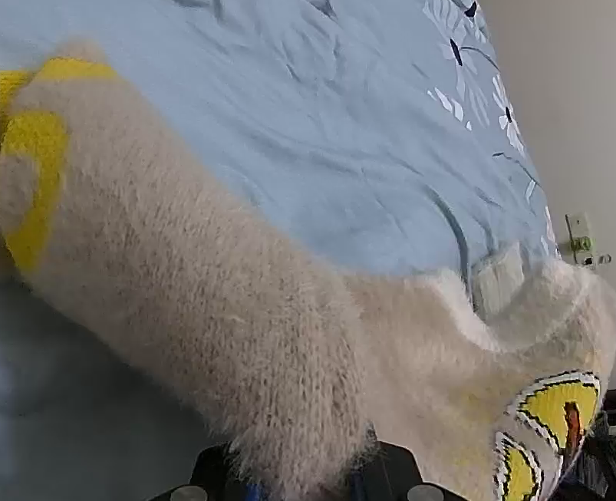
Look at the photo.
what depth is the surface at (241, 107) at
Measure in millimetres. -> ~264 millimetres
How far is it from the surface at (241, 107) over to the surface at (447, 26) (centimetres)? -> ~58.8 centimetres
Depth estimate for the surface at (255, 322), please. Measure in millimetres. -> ~100 millimetres
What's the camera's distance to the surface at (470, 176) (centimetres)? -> ~36.6 centimetres
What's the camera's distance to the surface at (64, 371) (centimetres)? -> ~15.2 centimetres
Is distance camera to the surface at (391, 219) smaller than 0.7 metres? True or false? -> True
